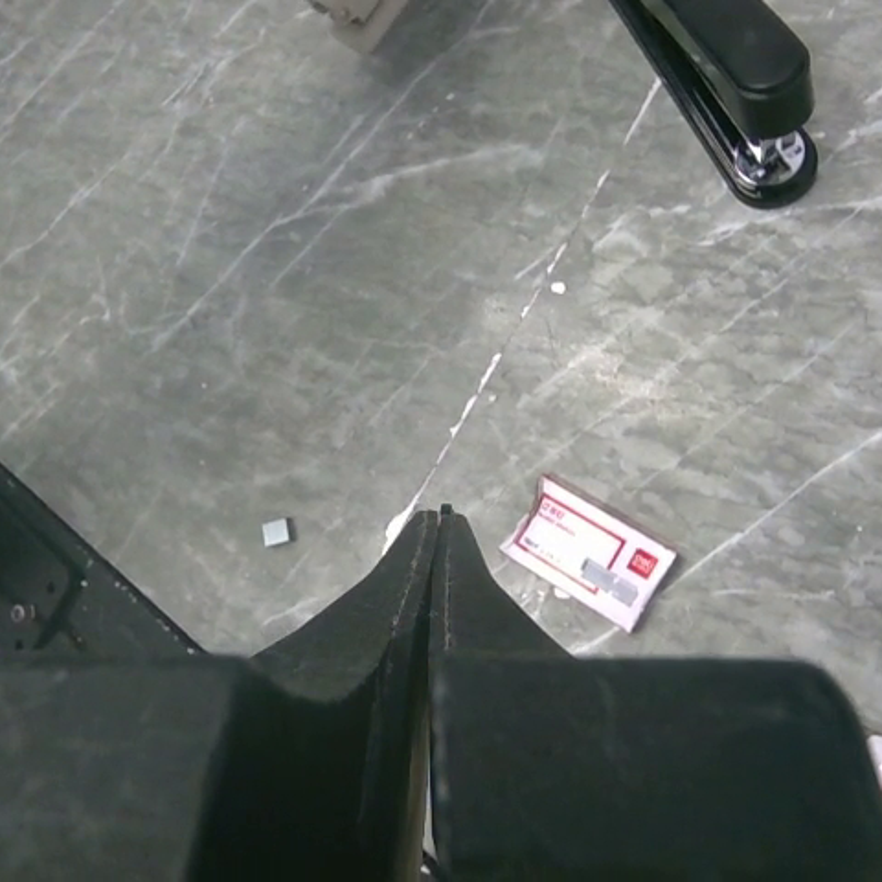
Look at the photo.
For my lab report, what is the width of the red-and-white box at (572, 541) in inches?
1.5 in.
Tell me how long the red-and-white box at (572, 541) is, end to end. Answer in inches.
2.4 in.
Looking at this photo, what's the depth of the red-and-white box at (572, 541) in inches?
12.3 in.
